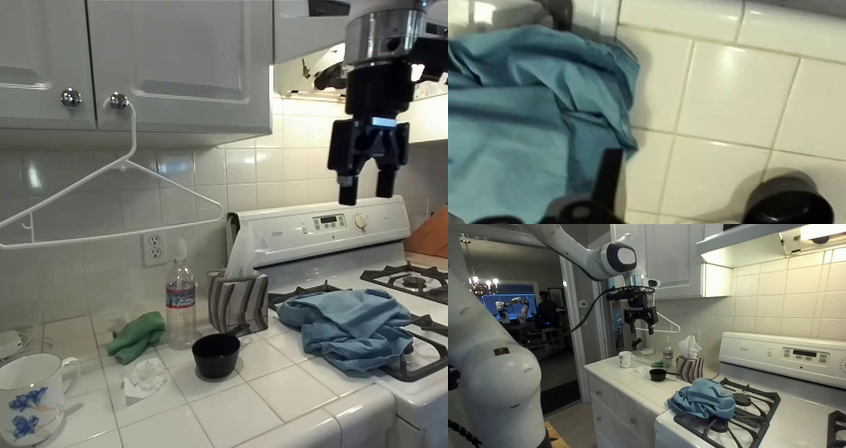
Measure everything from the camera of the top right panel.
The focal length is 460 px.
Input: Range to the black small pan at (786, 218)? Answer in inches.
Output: 21.6 inches
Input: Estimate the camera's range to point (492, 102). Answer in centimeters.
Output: 47.4 centimeters
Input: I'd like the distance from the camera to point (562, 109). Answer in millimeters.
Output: 492 millimeters
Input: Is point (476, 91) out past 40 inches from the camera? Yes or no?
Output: No
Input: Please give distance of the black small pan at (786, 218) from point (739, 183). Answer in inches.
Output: 2.8 inches
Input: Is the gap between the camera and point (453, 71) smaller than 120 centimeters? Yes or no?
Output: Yes
